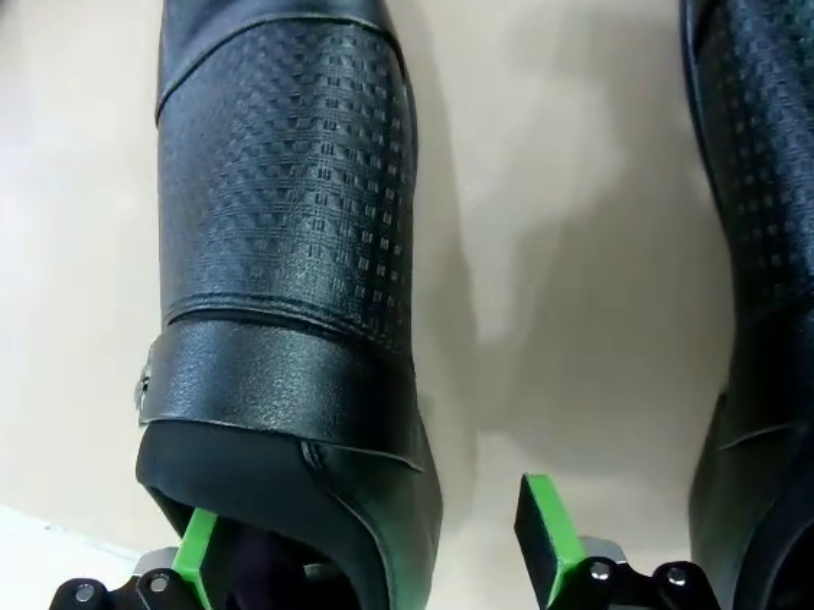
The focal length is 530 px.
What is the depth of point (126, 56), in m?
0.17
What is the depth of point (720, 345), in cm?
15.0
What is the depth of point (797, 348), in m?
0.08
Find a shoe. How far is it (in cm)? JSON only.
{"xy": [279, 414], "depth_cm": 10.2}
